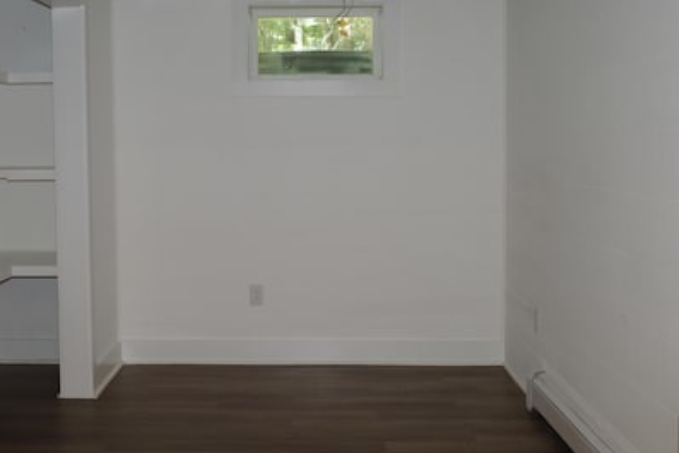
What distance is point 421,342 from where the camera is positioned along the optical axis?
468 centimetres

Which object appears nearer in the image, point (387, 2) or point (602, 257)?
point (602, 257)

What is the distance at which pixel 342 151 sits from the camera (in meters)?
4.56

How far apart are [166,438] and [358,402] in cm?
103

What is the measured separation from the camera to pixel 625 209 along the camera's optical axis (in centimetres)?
290

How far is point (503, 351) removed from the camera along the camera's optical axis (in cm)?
467

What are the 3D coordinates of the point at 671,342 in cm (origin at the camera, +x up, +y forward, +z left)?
(-38, 259, -108)

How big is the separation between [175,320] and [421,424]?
1.70 meters

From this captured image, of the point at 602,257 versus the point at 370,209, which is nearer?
the point at 602,257

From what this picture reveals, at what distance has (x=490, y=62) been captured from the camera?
4542 mm

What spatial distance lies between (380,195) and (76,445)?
2208 mm

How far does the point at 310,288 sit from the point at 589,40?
2.19 metres

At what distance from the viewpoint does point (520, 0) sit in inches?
165

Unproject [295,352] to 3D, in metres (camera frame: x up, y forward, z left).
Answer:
(-0.77, 4.65, 0.27)

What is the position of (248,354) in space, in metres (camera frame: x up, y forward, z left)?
(-0.78, 4.63, 0.55)

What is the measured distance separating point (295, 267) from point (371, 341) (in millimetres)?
644

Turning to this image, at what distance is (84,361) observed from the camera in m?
3.96

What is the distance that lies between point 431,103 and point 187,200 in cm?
158

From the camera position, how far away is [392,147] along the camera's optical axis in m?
4.56

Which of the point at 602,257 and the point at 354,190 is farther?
the point at 354,190

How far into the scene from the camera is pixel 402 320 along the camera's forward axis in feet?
15.3
